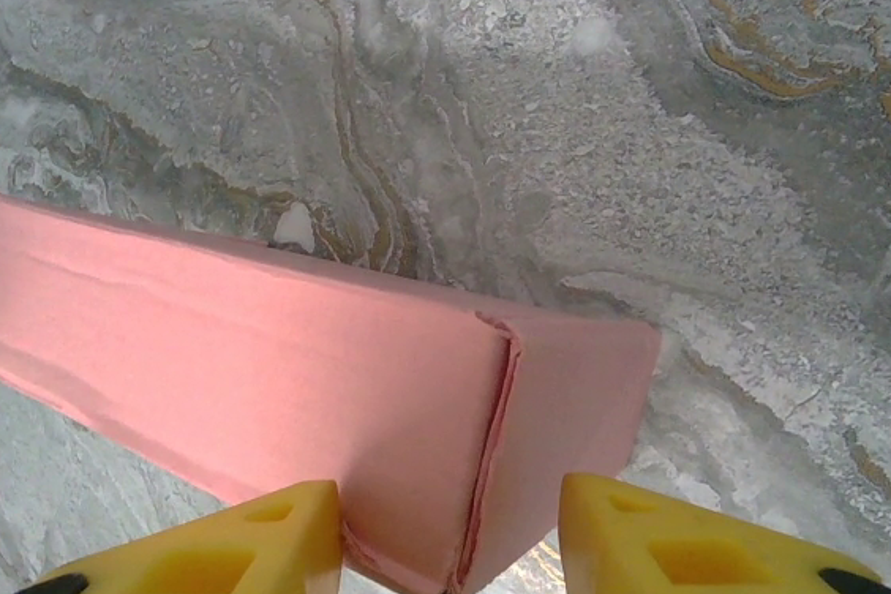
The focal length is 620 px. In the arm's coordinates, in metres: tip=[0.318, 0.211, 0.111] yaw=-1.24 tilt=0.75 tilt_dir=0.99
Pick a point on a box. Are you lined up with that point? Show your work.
Box: pixel (255, 368)
Going straight down, the gripper lands at: (453, 507)
Gap right in the image ≈ -0.032 m
Gap up in the image ≈ 0.021 m
Image right, in the arm's axes = (cos(yaw), sin(yaw)) = (cos(-1.24), sin(-1.24)) = (0.325, -0.946)
Image up, in the arm's axes = (-sin(yaw), cos(yaw)) = (0.946, 0.325)
Move = gap right × image right + gap up × image up = -0.032 × (0.325, -0.946) + 0.021 × (0.946, 0.325) = (0.009, 0.037) m
New position = tip + move = (0.318, 0.211) + (0.009, 0.037) = (0.327, 0.248) m
Length of the move = √(0.009² + 0.037²) = 0.038 m
Lined up (within 0.02 m)? 0.038 ≥ 0.02, so no
